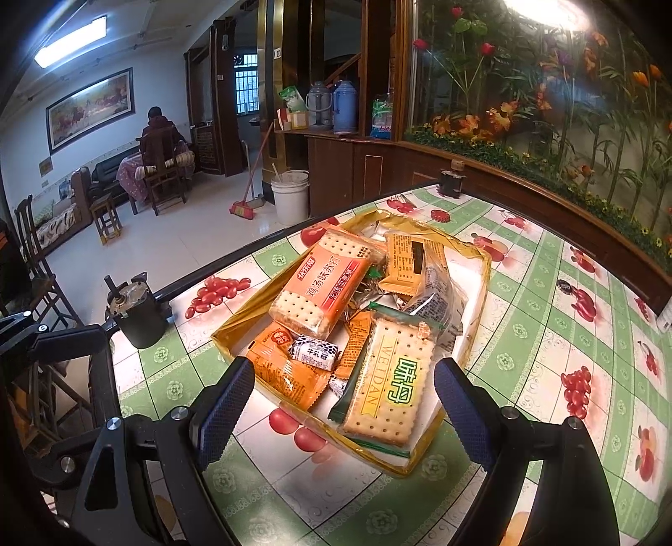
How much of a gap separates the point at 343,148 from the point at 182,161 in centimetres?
217.0

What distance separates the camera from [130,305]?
19.8cm

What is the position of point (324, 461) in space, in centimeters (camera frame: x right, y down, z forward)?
(-1.4, 12.7, 16.0)

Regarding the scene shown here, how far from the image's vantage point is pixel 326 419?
0.609ft

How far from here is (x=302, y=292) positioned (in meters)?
0.23

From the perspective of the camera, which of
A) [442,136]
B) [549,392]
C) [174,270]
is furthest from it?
[174,270]

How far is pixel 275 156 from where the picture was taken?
197.3cm

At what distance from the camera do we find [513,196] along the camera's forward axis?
0.97 m

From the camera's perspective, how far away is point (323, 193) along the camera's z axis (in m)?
1.69

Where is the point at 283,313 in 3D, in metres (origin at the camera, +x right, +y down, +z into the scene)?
(-0.052, 0.021, 0.221)

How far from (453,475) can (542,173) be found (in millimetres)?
1308

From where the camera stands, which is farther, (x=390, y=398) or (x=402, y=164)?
(x=402, y=164)

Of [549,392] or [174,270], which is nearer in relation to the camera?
[549,392]

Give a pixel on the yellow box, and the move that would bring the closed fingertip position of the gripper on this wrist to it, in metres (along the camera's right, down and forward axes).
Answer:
(483, 286), offset (0.162, -0.040, 0.140)

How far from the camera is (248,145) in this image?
3.25 meters

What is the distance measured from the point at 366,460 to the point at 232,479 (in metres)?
0.10

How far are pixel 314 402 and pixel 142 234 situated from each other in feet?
9.19

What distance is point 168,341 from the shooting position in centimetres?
23.4
